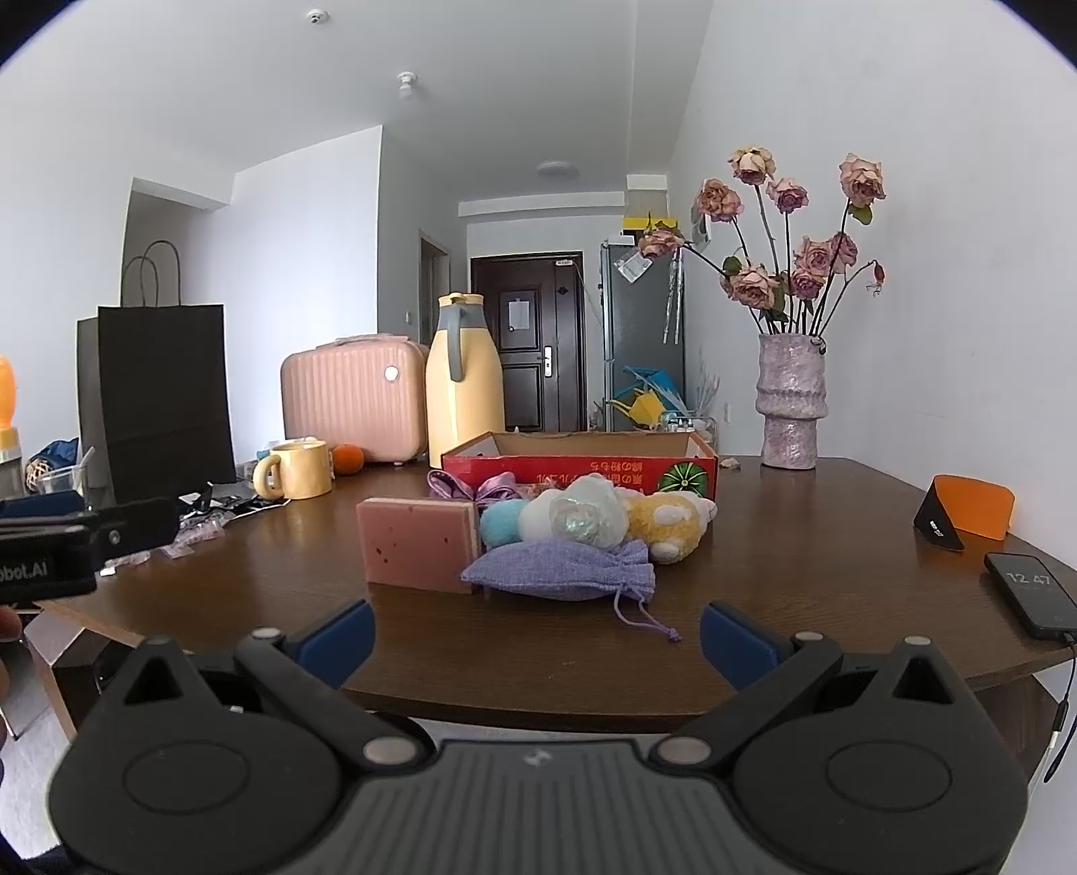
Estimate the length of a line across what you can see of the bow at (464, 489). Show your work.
Actual size ≈ 9.3 cm
Endpoints: (430, 488), (518, 492)
Size in pixels = √((518 - 430)² + (492 - 488)²) = 88 px
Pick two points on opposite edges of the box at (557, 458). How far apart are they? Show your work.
Actual size ≈ 33.3 cm
Endpoints: (444, 454), (717, 466)
Size in pixels = √((717 - 444)² + (466 - 454)²) = 273 px
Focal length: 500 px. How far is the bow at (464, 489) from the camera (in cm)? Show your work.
Depth = focal length × actual size / size in pixels = 500 × 9.3 / 88 = 52.8 cm
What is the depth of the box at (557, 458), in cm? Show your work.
Depth = focal length × actual size / size in pixels = 500 × 33.3 / 273 = 61.0 cm
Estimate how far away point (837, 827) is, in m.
0.037
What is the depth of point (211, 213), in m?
2.864
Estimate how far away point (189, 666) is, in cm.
6.3
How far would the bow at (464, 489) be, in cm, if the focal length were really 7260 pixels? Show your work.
Depth = focal length × actual size / size in pixels = 7260 × 9.3 / 88 = 767.2 cm
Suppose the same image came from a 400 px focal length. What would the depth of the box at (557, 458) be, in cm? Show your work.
Depth = focal length × actual size / size in pixels = 400 × 33.3 / 273 = 48.8 cm
